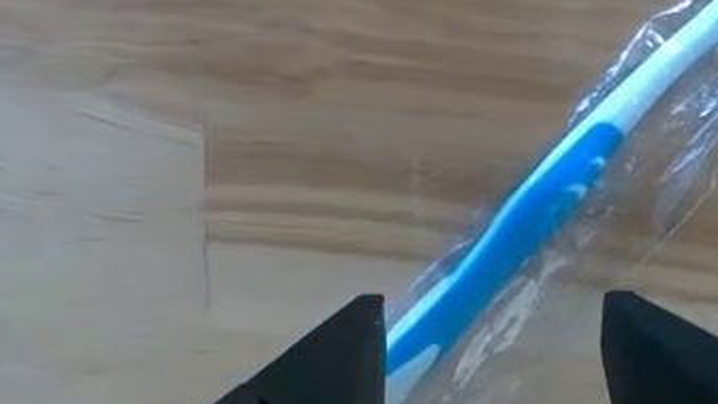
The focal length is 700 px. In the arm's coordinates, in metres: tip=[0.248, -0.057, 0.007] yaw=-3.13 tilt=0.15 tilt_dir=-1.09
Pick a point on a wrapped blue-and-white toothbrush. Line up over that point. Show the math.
Wrapped blue-and-white toothbrush: pixel (680, 69)
Going straight down, the gripper lands at: (504, 287)
Offset right in the image ~ 0.028 m
Offset up in the image ~ 0.038 m
Image right, in the arm's axes = (cos(yaw), sin(yaw)) = (cos(-3.13), sin(-3.13)) = (-1.000, -0.012)
Image up, in the arm's axes = (-sin(yaw), cos(yaw)) = (0.012, -1.000)
Move = offset right * image right + offset up * image up = 0.028 * (-1.000, -0.012) + 0.038 * (0.012, -1.000) = (-0.028, -0.038) m
Goal = tip + move = (0.248, -0.057) + (-0.028, -0.038) = (0.220, -0.095) m
Distance to move = sqrt((-0.028)**2 + (-0.038)**2) = 0.047 m
Lined up already (within 0.02 m)? 0.047 >= 0.02, so no
